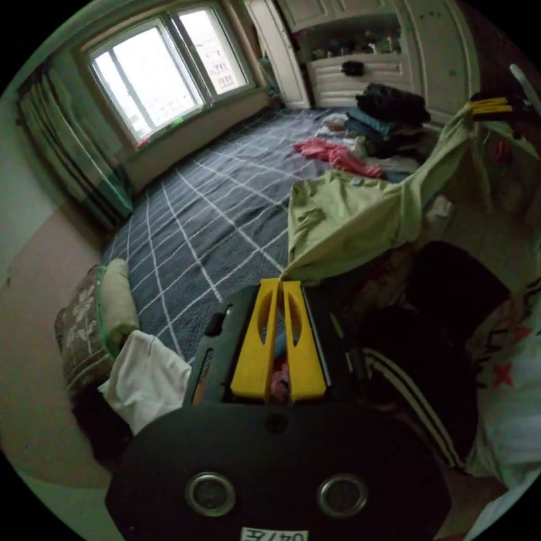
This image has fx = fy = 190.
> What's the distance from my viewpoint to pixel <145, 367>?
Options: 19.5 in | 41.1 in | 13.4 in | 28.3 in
19.5 in
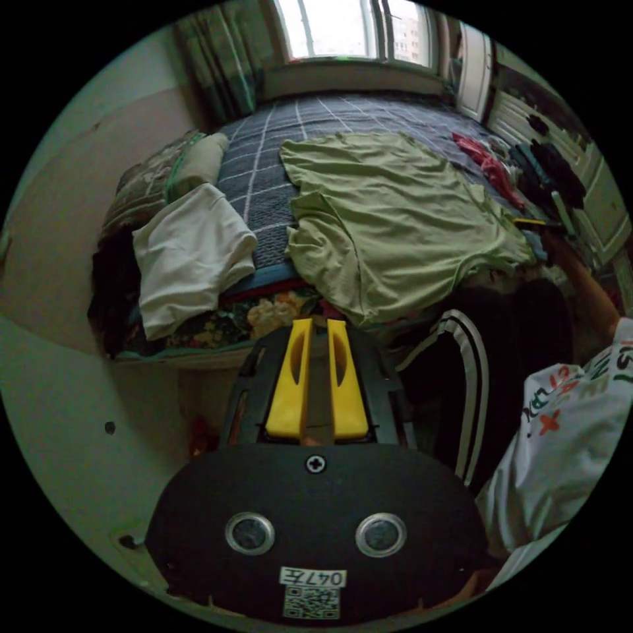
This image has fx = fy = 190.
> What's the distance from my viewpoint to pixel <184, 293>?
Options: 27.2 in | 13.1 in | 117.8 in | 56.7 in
13.1 in
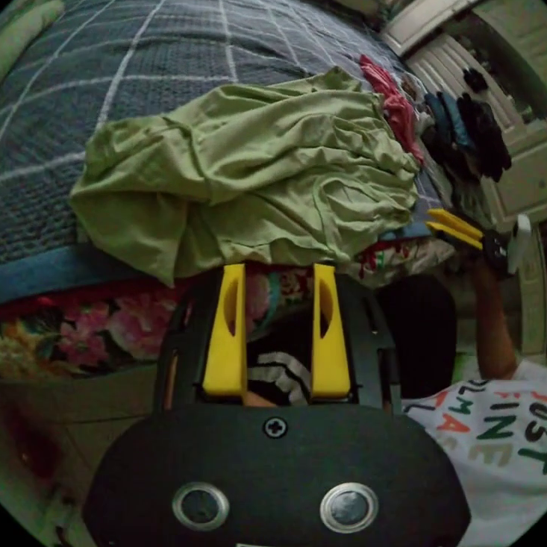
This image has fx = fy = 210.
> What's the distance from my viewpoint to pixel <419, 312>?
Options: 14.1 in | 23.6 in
14.1 in
